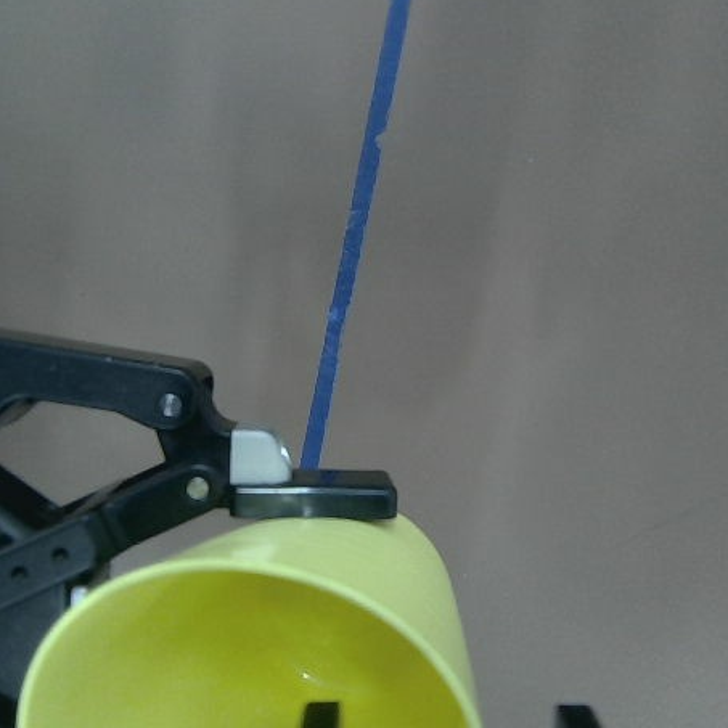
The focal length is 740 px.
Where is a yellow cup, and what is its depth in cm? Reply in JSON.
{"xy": [278, 616], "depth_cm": 19.5}
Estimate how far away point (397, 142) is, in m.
0.329
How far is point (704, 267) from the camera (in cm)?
28.3
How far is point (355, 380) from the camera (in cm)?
34.7
